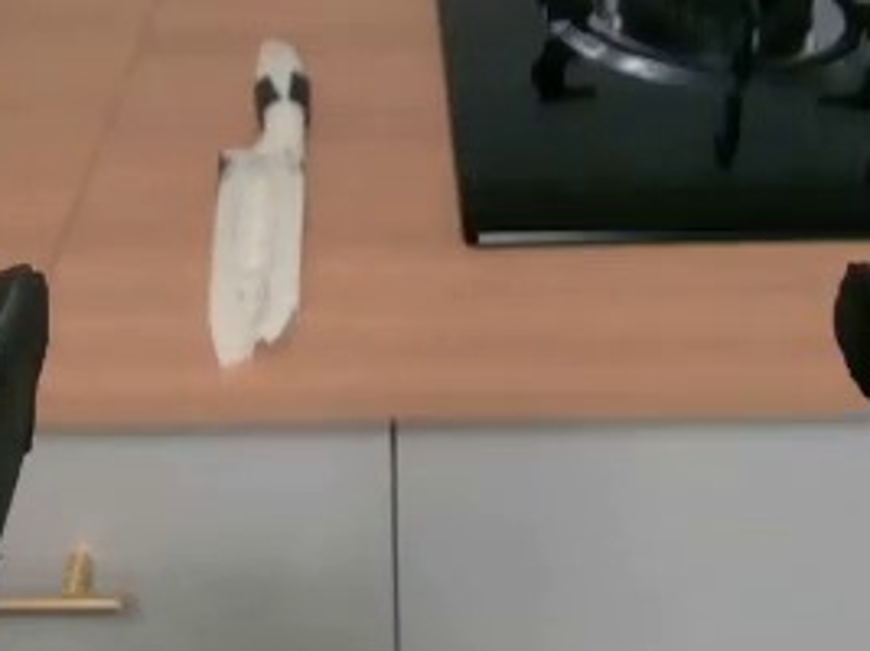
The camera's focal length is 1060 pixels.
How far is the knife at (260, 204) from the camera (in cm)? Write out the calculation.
True size ≈ 4.3 cm
Endpoints: (218, 203), (305, 207)
Size in the image = sqrt((305 - 218)^2 + (207 - 203)^2) = 87 px
Distance = focal length * true size / size in the image = 1060 * 4.3 / 87 = 52.4 cm
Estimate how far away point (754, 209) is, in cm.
50.8
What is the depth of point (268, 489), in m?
0.481
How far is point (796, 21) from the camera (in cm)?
62.4
